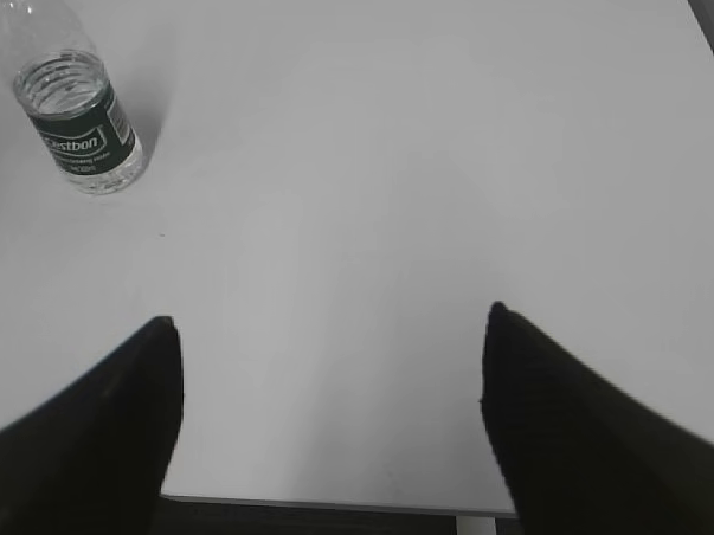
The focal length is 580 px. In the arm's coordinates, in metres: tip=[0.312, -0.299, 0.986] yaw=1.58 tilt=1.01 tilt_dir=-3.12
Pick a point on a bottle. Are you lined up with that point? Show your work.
Bottle: at (76, 114)
Spot straight below the gripper: (338, 507)
Gap right in the picture ≈ -0.157 m
Gap up in the picture ≈ 0.214 m
Picture right, in the arm's axes = (cos(yaw), sin(yaw)) = (cos(1.58), sin(1.58)) = (-0.009, 1.000)
Picture up, in the arm's axes = (-sin(yaw), cos(yaw)) = (-1.000, -0.009)
Move = gap right × picture right + gap up × picture up = -0.157 × (-0.009, 1.000) + 0.214 × (-1.000, -0.009) = (-0.213, -0.159) m
New position = tip + move = (0.312, -0.299) + (-0.213, -0.159) = (0.099, -0.458) m
Length of the move = √((-0.213)² + (-0.159)²) = 0.266 m
Lined up (within 0.02 m)? 0.266 ≥ 0.02, so no
